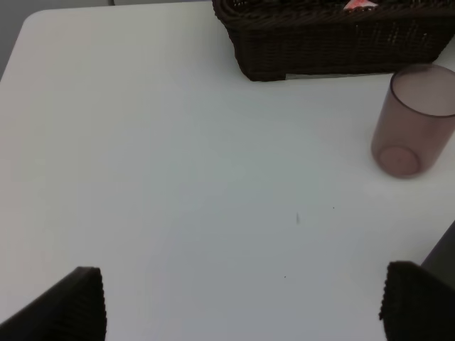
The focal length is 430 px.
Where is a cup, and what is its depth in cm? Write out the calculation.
Pixel: (413, 121)
Edges: (399, 178), (435, 64)
Size in the image = sqrt((435 - 399)^2 + (178 - 64)^2) = 120 px
Actual size ≈ 11.8 cm
Depth = focal length * actual size / size in the image = 430 * 11.8 / 120 = 42.3 cm
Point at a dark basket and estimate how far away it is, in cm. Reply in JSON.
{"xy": [333, 43], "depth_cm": 50.6}
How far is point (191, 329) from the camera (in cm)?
36.8
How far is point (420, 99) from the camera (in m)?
0.430
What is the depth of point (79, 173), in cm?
47.8
